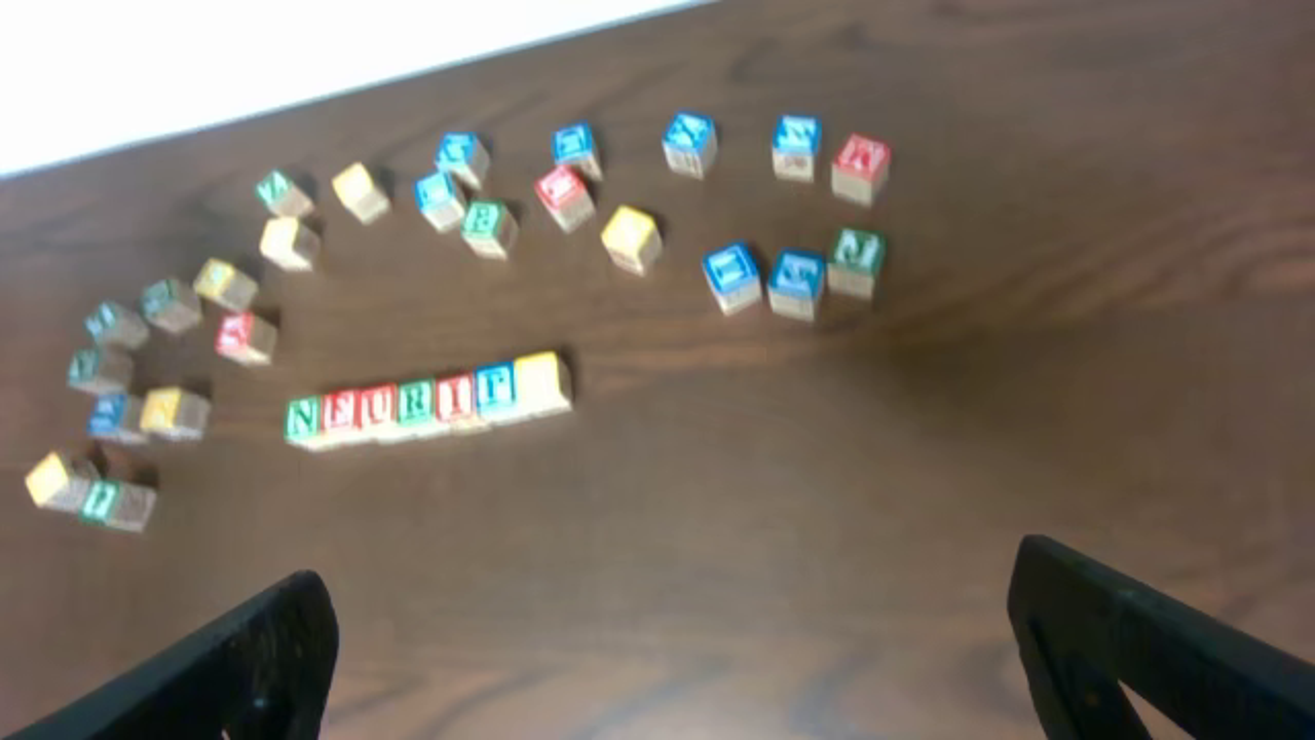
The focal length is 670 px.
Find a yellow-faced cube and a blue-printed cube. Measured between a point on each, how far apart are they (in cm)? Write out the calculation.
Yellow-faced cube: pixel (631, 239), depth ≈ 47.3 cm
Blue-printed cube: pixel (691, 132), depth ≈ 49.5 cm
Offset in the image plane ≈ 9.4 cm
Depth offset = 49.5 - 47.3 = 2.2 cm
Straight-line distance = sqrt(offset in the image plane^2 + depth offset^2) = sqrt(9.4^2 + 2.2^2) = 9.7 cm
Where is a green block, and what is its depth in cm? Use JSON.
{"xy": [859, 247], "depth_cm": 43.1}
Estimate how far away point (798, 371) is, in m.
0.441
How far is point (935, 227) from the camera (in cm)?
45.5
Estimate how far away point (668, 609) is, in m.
0.405
